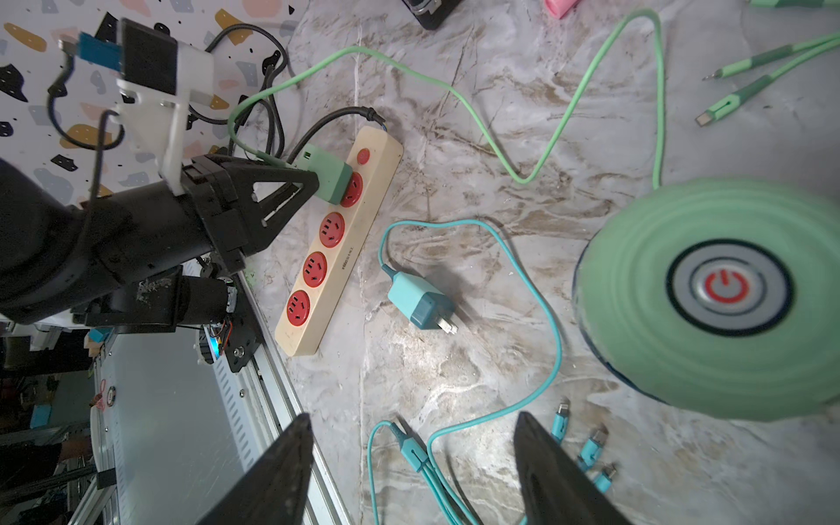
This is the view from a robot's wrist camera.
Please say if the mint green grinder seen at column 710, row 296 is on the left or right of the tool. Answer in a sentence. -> To bring the tool in line with the mint green grinder seen at column 710, row 296, nudge it right.
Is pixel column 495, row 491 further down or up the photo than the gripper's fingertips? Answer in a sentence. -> Pixel column 495, row 491 is further down in the photo.
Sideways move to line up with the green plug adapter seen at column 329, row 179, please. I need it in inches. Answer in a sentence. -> With respect to the gripper tips, the lateral displacement of the green plug adapter seen at column 329, row 179 is 3.4 inches left.
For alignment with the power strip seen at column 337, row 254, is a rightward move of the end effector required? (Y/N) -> N.
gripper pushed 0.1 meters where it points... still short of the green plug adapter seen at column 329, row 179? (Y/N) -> Y.
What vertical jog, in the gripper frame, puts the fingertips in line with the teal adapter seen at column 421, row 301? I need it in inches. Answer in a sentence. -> In the gripper's own frame, the vertical correction needed to align with the teal adapter seen at column 421, row 301 is 1.6 inches down.
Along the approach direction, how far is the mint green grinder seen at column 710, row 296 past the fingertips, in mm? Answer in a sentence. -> The forward offset of the mint green grinder seen at column 710, row 296 from the gripper's fingertips along the tool axis is 18 millimeters.
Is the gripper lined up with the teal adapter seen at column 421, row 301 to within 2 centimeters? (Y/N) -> N.
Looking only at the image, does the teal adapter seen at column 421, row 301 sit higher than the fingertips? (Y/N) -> Y.
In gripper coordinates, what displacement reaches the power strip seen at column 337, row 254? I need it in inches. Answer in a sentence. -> In the end effector's own frame, reaching the power strip seen at column 337, row 254 takes a move of 3.3 inches left, 1.7 inches down and 8.5 inches forward.
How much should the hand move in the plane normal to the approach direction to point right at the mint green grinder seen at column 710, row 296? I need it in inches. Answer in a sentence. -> To line the gripper up with the mint green grinder seen at column 710, row 296 in its own frame, it should move 3.7 inches right and 1.4 inches up.
